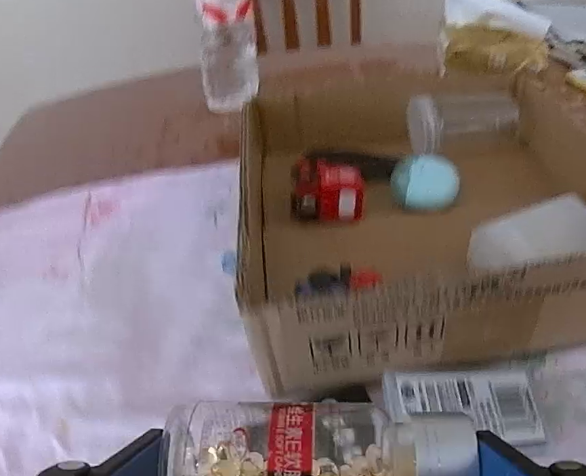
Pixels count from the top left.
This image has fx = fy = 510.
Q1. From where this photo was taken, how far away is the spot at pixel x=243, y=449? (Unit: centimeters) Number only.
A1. 12.2

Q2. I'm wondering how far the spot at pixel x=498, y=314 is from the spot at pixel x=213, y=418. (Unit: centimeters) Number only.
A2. 16.7

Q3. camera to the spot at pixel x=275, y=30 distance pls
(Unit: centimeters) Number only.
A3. 121.9

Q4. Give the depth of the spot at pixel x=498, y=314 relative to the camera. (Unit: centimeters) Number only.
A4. 23.9

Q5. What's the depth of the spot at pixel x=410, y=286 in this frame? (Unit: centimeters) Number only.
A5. 22.1

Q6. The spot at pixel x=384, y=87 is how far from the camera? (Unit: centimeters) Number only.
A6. 41.4

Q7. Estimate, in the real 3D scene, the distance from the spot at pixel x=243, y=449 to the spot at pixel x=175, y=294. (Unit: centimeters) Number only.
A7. 22.8

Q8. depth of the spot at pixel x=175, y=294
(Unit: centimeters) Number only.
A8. 33.9

